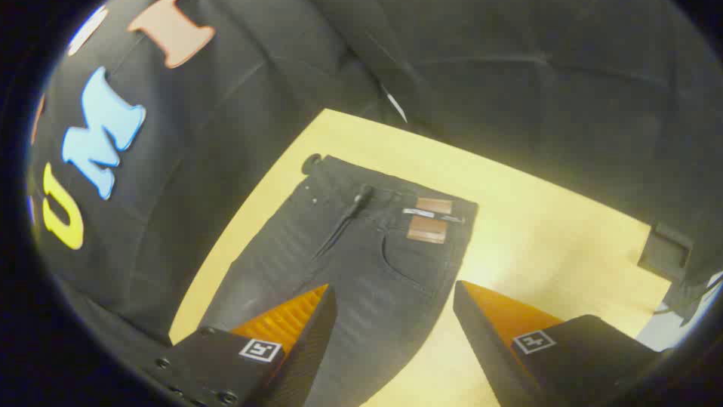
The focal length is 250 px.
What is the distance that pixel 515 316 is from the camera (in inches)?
3.27

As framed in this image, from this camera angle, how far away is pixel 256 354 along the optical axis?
0.062 meters

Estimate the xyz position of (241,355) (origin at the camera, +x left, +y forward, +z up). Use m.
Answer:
(0.041, 0.060, -0.056)

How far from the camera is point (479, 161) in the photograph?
14.52 inches

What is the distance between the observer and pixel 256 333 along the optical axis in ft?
0.274

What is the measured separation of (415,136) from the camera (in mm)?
472

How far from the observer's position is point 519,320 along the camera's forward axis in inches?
3.11

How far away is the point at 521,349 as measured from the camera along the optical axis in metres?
0.056

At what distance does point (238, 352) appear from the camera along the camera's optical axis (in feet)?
0.200
